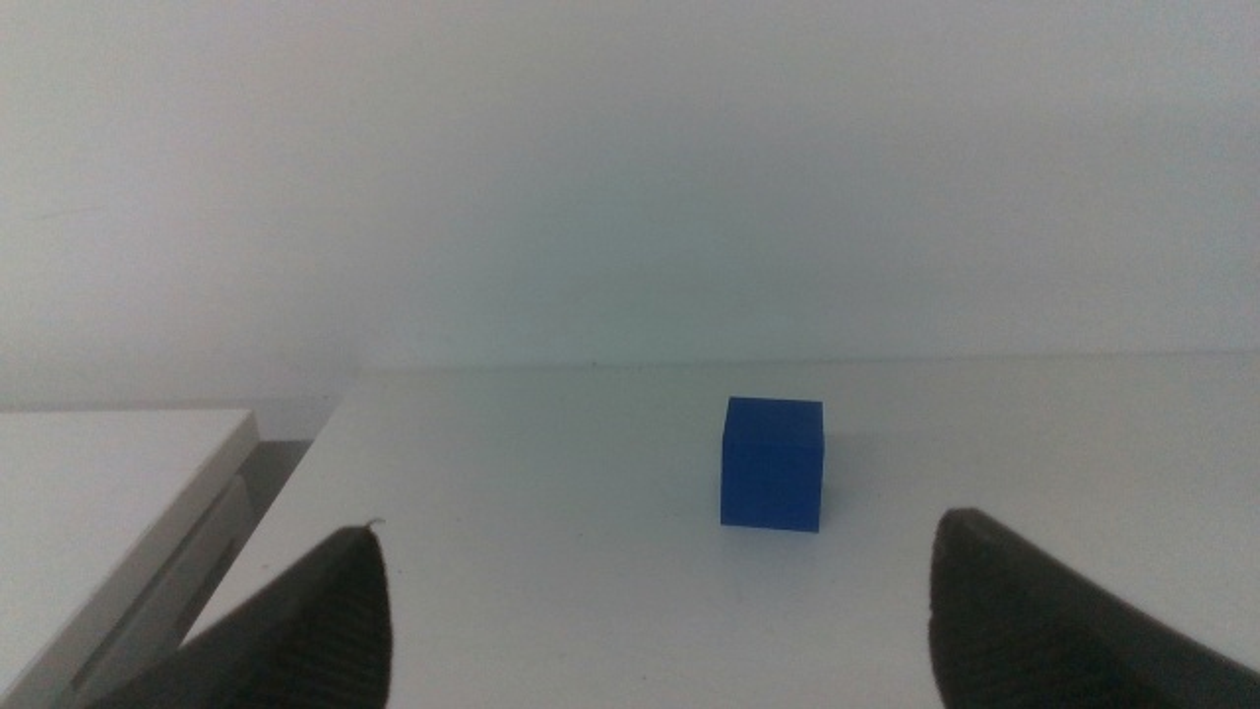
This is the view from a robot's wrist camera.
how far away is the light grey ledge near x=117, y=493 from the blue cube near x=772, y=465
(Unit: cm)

37.5 centimetres

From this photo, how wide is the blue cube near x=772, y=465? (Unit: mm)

51 millimetres

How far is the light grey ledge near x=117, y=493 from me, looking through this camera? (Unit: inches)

20.3 inches

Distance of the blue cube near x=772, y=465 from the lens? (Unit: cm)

44.8 centimetres

